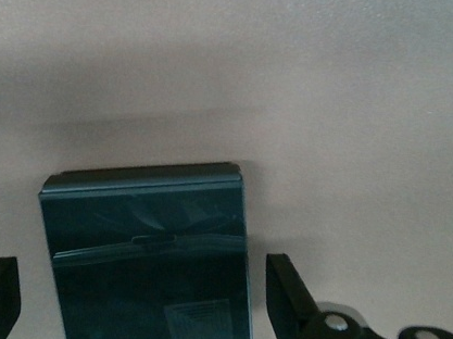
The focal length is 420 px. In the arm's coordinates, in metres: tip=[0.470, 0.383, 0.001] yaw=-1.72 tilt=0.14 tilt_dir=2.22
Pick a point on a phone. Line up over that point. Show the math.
Phone: pixel (147, 272)
Spot straight below the gripper: (143, 263)
Gap right in the image ~ 0.004 m
Gap up in the image ~ 0.008 m (measured parallel to the ground, though from here the point appears below the landing spot)
Image right, in the arm's axes = (cos(yaw), sin(yaw)) = (cos(-1.72), sin(-1.72)) = (-0.149, -0.989)
Image up, in the arm's axes = (-sin(yaw), cos(yaw)) = (0.989, -0.149)
Move = gap right * image right + gap up * image up = 0.004 * (-0.149, -0.989) + 0.008 * (0.989, -0.149) = (0.007, -0.005) m
Target = tip + move = (0.470, 0.383) + (0.007, -0.005) = (0.477, 0.378) m
Distance to move = sqrt(0.007**2 + (-0.005)**2) = 0.009 m
Lined up already (within 0.02 m)? 0.009 < 0.02, so yes
